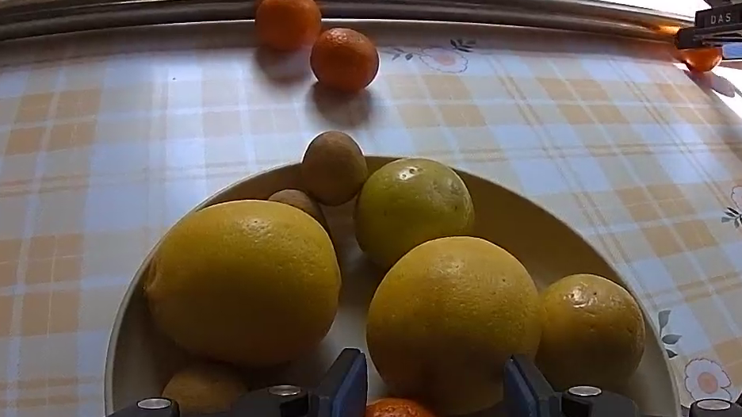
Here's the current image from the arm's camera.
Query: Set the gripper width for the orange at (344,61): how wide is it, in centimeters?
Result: 3.8 cm.
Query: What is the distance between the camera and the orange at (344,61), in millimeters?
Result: 305 mm.
